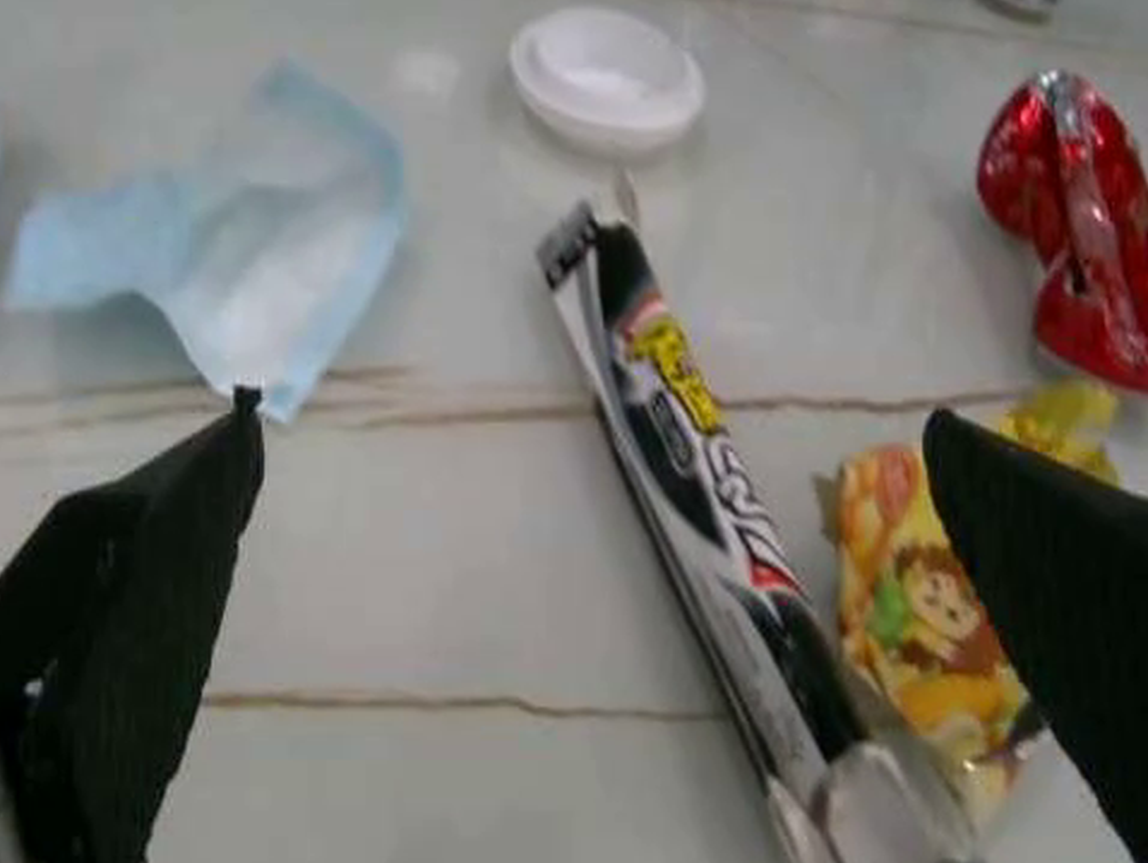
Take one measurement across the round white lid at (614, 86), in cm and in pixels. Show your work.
Physical span: about 9.2 cm
Edges: (534, 19), (678, 139)
Apparent span = sqrt((678 - 534)^2 + (139 - 19)^2) = 187 px
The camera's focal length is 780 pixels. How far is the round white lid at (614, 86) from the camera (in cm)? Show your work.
Depth = focal length * physical span / apparent span = 780 * 9.2 / 187 = 38.4 cm
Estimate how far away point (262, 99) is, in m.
0.342
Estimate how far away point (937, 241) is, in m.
0.359
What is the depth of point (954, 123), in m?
0.431
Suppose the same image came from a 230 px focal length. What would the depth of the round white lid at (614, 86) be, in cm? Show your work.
Depth = focal length * physical span / apparent span = 230 * 9.2 / 187 = 11.3 cm
